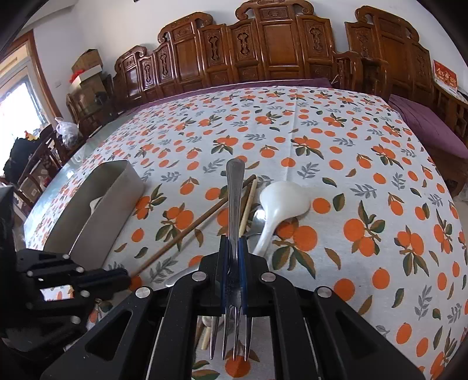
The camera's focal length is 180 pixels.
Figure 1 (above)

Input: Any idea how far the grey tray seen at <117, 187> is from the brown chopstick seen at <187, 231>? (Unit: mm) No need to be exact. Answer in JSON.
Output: {"value_mm": 120}
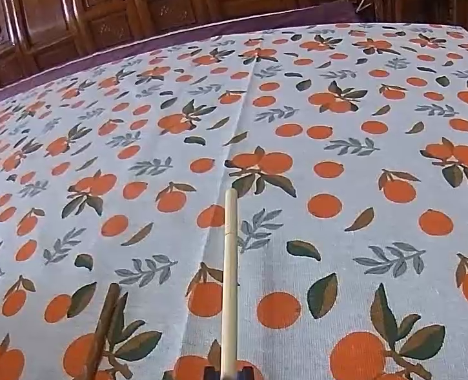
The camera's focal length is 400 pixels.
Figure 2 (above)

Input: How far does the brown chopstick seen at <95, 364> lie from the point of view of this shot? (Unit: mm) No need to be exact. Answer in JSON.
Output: {"value_mm": 179}
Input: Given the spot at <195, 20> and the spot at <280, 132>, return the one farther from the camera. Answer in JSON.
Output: {"value": "spot at <195, 20>"}
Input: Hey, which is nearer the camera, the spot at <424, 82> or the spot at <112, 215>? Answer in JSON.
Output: {"value": "spot at <112, 215>"}
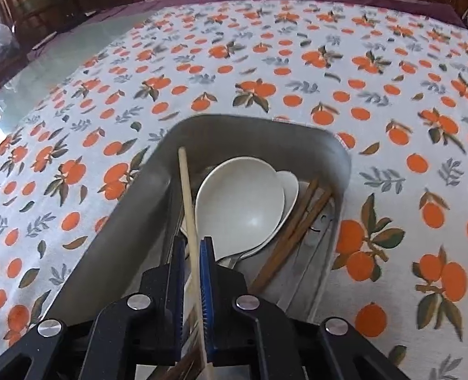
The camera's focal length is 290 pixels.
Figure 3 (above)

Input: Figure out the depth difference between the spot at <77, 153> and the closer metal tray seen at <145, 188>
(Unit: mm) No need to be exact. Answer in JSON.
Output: {"value_mm": 108}
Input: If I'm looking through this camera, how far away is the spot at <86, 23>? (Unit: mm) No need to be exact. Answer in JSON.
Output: {"value_mm": 1218}
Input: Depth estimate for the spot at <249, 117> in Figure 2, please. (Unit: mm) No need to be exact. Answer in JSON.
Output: {"value_mm": 344}
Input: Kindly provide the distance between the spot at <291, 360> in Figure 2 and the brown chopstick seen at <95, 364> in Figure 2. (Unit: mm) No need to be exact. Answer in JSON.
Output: {"value_mm": 99}
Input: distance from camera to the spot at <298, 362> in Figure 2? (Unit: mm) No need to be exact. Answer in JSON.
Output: {"value_mm": 160}
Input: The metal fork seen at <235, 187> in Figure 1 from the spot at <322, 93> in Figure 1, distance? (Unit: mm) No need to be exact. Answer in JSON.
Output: {"value_mm": 460}
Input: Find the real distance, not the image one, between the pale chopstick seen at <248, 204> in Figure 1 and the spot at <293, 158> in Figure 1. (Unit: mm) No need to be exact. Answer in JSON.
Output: {"value_mm": 102}
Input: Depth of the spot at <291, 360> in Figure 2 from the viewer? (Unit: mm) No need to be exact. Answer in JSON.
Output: {"value_mm": 161}
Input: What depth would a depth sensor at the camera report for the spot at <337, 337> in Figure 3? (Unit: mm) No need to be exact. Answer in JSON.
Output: {"value_mm": 69}
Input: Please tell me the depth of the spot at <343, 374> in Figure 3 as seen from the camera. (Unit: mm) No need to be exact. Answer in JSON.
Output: {"value_mm": 55}
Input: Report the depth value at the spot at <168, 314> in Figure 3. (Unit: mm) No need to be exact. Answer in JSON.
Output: {"value_mm": 77}
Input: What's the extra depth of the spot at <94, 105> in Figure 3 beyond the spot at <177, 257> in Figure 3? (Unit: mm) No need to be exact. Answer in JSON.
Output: {"value_mm": 246}
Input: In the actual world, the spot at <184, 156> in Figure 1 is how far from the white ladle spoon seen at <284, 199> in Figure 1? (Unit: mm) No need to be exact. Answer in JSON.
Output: {"value_mm": 202}
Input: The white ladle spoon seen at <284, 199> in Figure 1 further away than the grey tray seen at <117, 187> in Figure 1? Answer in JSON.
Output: {"value": false}
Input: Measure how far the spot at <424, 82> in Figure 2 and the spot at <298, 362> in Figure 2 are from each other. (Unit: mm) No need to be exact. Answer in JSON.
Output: {"value_mm": 308}
